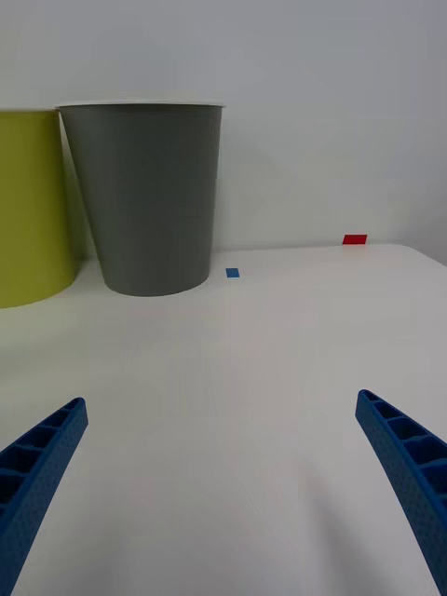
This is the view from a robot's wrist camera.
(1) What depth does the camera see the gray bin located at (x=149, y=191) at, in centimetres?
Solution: 42 cm
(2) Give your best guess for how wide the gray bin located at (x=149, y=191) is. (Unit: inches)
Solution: 6 in
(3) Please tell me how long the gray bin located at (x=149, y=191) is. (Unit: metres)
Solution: 0.23 m
